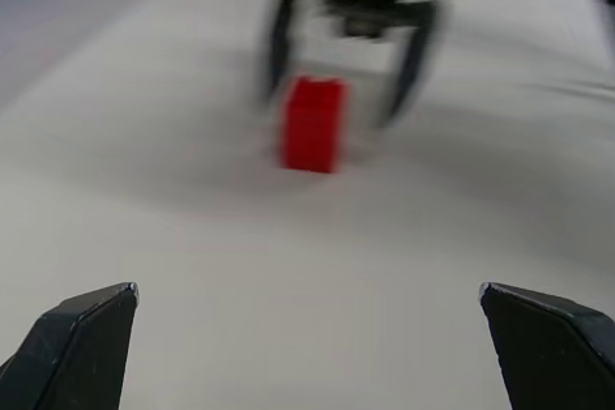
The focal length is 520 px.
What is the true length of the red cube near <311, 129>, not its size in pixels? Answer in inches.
1.8in.

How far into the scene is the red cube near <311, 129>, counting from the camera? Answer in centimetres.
26.2cm.

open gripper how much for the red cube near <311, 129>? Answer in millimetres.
30mm.

